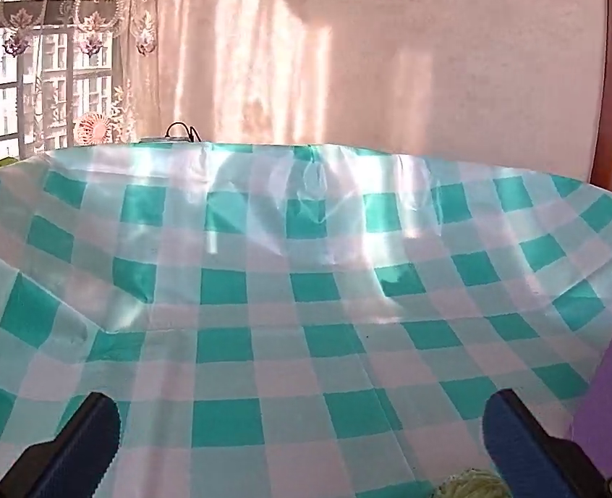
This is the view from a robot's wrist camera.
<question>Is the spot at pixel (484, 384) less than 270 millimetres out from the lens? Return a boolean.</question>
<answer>false</answer>
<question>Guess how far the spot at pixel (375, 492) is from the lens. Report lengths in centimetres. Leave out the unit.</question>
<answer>27.5</answer>
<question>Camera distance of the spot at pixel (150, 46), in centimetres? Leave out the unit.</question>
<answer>114.9</answer>
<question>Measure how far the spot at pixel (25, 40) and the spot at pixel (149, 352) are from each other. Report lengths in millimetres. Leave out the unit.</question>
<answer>1036</answer>
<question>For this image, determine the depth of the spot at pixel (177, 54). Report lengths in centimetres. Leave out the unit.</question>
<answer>112.3</answer>
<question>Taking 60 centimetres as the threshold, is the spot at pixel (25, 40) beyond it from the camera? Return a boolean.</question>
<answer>true</answer>
